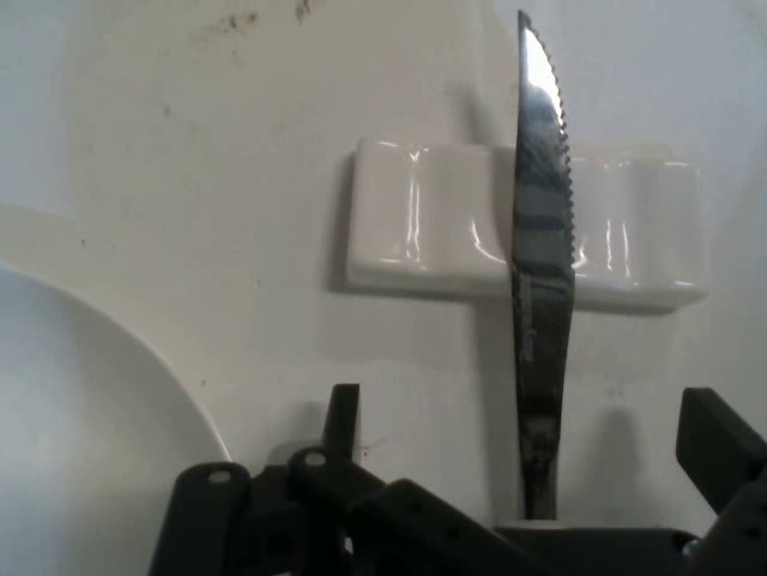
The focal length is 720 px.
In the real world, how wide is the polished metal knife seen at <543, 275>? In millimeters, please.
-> 16 mm
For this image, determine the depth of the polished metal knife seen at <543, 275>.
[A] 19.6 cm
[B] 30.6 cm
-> A
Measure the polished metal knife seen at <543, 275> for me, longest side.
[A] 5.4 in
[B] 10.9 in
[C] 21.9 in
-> A
